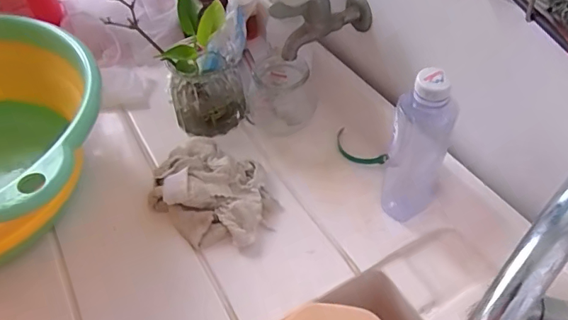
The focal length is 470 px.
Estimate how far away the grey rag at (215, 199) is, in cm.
54.7
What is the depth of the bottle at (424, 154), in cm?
48.6
